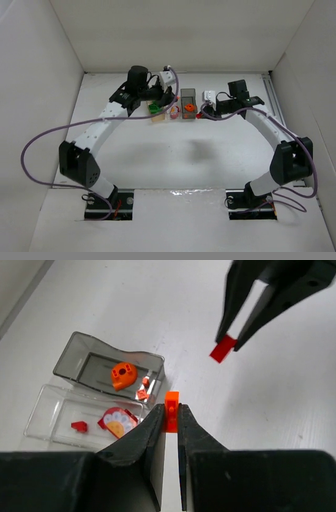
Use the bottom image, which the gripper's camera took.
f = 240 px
From the viewpoint of this photo, the small orange brick seen at (171, 407) is 13.8 cm away.
From the viewpoint of this photo, the spot at pixel (139, 437) is 9.3 cm away.
From the viewpoint of this photo, the spot at pixel (124, 300) is 49.0 cm away.
From the viewpoint of this photo, the spot at pixel (152, 271) is 51.0 cm away.
From the viewpoint of this photo, the spot at pixel (318, 420) is 39.3 cm away.
From the viewpoint of this photo, the spot at pixel (143, 443) is 8.6 cm away.
From where the picture was taken, the spot at pixel (279, 329) is about 45.1 cm away.
The depth of the spot at pixel (43, 330) is 47.8 cm.
